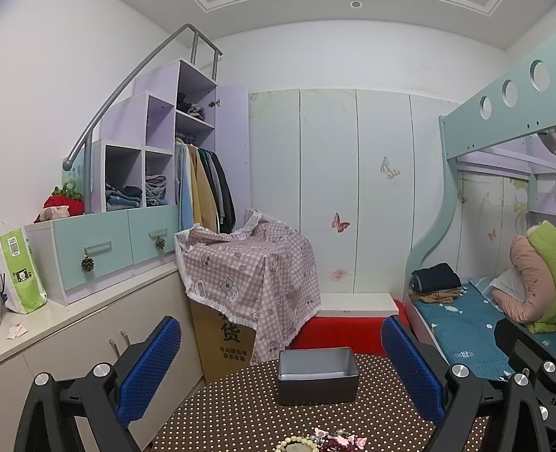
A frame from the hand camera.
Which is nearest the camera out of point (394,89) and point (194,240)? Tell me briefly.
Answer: That would be point (194,240).
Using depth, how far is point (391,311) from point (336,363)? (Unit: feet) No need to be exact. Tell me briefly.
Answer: approx 4 ft
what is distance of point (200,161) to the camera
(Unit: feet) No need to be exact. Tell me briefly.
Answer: About 5 ft.
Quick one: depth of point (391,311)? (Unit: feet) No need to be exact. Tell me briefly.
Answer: Roughly 4 ft from the viewpoint.
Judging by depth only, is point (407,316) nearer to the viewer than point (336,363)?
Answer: no
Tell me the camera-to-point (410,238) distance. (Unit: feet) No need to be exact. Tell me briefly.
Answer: That's 5 ft.
